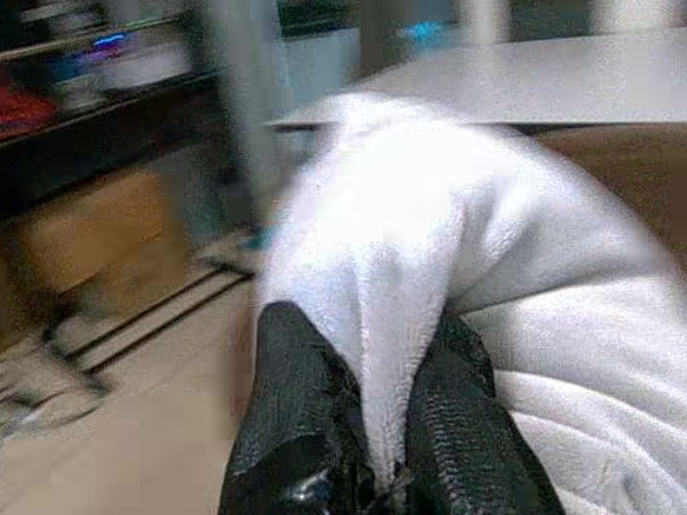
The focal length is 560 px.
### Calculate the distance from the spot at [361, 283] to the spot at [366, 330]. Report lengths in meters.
0.007

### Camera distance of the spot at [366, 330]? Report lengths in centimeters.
7.1

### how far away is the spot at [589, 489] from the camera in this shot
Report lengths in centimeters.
8.2

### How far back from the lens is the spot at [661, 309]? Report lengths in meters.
0.108

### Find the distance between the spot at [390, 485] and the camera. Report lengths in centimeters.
6.1

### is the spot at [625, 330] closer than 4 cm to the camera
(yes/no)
No.

